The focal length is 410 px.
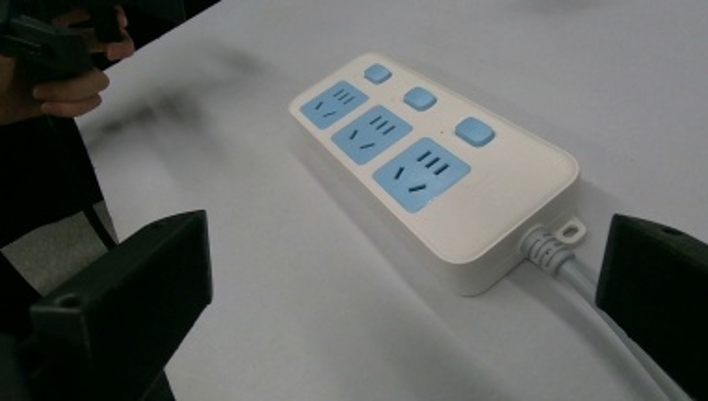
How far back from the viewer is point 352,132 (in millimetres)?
216

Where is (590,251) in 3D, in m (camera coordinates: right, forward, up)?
(0.097, 0.163, -0.021)

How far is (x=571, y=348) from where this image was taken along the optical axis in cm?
14.4

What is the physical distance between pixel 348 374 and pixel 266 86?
10.17 inches

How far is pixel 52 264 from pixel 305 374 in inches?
65.60

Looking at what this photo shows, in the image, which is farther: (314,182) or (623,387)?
(314,182)

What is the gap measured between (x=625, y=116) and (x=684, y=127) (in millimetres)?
25

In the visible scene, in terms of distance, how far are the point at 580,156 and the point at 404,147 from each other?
0.281ft

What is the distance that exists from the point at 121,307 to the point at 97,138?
406mm

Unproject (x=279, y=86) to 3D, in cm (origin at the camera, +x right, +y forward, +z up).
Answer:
(-6.2, 34.0, 9.6)

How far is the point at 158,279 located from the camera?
0.237 feet

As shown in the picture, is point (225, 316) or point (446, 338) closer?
point (446, 338)

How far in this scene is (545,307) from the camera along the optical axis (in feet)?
0.51

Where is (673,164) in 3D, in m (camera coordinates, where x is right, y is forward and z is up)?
(0.141, 0.173, 0.016)

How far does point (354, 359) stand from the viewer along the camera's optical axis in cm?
17.0

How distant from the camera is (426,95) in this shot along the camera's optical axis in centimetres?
21.2

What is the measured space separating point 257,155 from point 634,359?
0.24m

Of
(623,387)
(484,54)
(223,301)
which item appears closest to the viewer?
(623,387)

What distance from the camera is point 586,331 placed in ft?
0.48

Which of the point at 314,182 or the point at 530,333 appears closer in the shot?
the point at 530,333

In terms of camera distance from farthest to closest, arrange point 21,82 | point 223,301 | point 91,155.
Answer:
1. point 91,155
2. point 21,82
3. point 223,301

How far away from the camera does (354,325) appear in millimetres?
179

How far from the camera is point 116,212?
11.83 inches
